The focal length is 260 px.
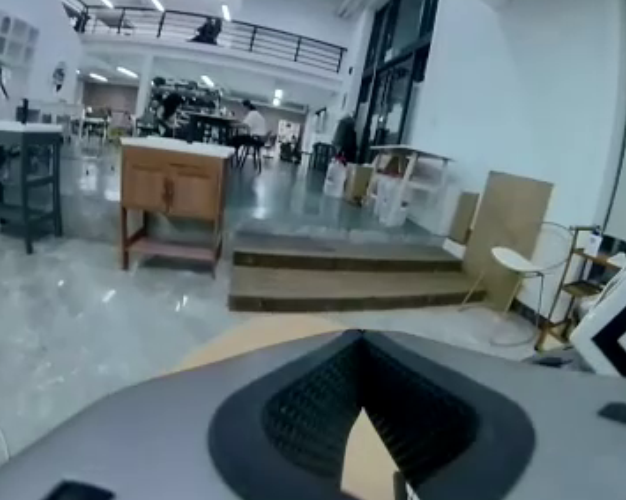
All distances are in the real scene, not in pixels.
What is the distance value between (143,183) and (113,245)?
0.735m

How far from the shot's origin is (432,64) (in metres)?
2.663

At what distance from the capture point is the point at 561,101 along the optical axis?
118.1 centimetres

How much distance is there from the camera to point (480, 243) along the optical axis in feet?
6.574

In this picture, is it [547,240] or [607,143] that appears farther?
[547,240]

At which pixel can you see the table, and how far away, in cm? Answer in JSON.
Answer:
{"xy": [231, 345], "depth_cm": 58.3}

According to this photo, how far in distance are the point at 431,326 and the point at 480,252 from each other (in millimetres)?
967

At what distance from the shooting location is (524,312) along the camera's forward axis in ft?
5.303

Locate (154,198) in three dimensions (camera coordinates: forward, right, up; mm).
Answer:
(1418, -899, 263)

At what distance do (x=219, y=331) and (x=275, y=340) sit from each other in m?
0.783

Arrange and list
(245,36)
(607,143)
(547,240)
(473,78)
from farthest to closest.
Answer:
1. (245,36)
2. (473,78)
3. (547,240)
4. (607,143)

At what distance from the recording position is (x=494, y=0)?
57.40 inches

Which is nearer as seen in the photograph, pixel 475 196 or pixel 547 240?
pixel 547 240

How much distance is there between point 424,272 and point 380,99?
13.130 feet

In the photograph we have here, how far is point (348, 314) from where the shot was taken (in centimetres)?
157.0

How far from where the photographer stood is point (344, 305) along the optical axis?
1.572 meters

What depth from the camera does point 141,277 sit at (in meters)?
1.554

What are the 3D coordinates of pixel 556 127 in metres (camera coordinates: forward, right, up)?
(1.262, 1.691, 0.810)
